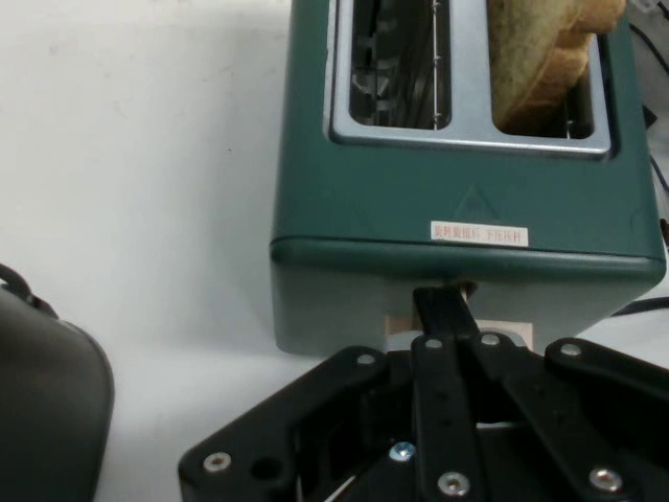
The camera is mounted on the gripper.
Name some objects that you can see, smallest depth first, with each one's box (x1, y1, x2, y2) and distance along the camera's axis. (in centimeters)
green toaster: [271, 0, 665, 356], 19.9 cm
bread slice: [487, 0, 625, 135], 22.0 cm

